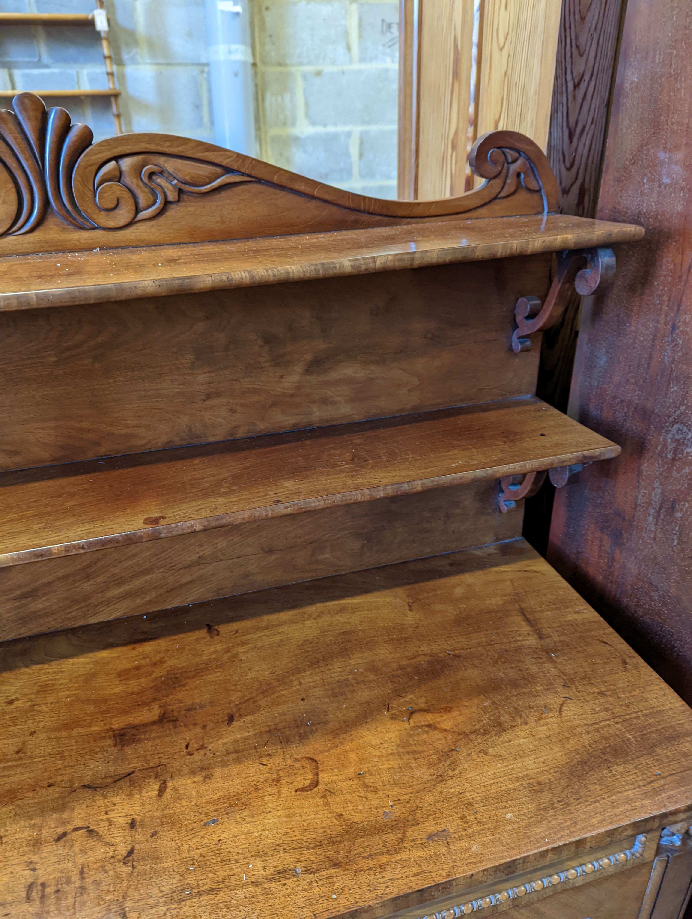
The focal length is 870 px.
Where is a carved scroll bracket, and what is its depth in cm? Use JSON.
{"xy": [559, 291], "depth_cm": 95.1}
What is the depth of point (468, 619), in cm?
101.5
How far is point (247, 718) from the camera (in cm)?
88.9
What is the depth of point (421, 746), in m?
0.854
